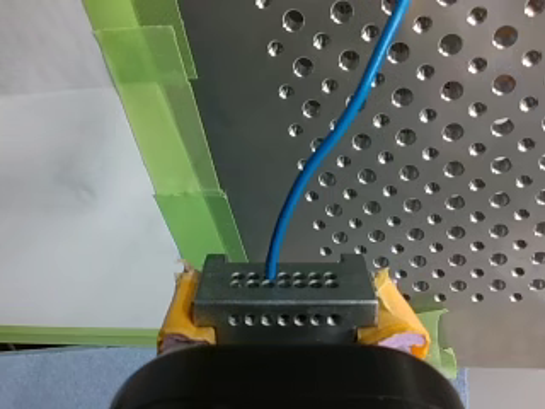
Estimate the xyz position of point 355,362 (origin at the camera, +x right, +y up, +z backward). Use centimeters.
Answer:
(1.3, -2.4, -7.9)

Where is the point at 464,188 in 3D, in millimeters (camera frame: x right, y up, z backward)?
(93, 8, -250)

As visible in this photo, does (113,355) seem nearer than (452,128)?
No

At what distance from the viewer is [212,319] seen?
10.7 centimetres

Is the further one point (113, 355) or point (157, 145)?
point (113, 355)

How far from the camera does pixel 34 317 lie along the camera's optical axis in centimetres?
41.9

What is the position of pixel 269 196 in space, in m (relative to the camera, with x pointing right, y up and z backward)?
(-0.001, 0.004, -0.278)

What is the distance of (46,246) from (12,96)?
116 mm

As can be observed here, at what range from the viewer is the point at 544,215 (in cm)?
25.0

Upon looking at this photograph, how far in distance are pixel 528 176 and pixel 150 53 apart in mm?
184

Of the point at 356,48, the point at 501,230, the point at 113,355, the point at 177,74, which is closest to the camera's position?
the point at 356,48

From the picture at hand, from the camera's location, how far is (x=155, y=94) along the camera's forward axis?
252 mm

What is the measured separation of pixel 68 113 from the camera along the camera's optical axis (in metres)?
0.27

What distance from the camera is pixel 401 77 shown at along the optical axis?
0.724 ft

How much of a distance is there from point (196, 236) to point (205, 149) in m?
0.07

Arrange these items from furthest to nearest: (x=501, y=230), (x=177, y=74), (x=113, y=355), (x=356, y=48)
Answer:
(x=113, y=355) > (x=501, y=230) > (x=177, y=74) > (x=356, y=48)

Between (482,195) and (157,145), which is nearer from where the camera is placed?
(482,195)

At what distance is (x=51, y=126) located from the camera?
0.928 feet

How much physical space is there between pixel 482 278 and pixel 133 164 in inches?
8.03

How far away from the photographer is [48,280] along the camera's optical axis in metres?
0.38

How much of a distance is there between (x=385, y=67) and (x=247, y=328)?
15.0 cm

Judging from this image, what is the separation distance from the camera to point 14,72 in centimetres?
26.6

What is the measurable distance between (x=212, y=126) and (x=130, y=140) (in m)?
0.05
